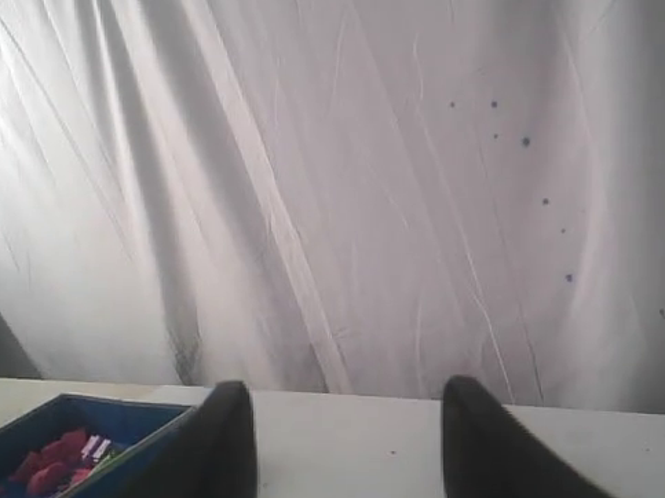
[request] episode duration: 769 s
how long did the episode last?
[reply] 769 s
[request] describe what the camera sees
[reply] Two dark, blurry gripper fingers over a pale tabletop, with an open blue bin holding red items at lower left and a wrinkled whitish sheet hanging behind.
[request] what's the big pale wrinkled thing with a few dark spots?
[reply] a hanging white sheet or curtain
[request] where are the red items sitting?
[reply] in the blue bin
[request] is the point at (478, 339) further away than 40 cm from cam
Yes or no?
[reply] yes
